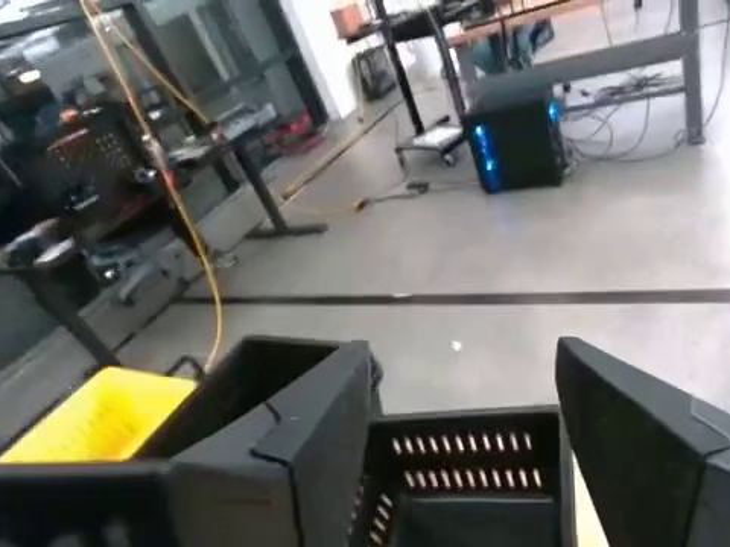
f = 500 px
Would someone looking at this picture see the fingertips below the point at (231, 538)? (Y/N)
N
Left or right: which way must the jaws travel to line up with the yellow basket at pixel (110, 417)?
left
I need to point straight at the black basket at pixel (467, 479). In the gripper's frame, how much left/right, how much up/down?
right by 13 millimeters, down by 138 millimeters
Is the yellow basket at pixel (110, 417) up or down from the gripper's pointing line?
down
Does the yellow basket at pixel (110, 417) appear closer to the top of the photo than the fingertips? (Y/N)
N
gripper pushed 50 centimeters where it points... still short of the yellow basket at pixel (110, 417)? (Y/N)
N
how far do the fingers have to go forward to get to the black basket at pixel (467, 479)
112 millimeters
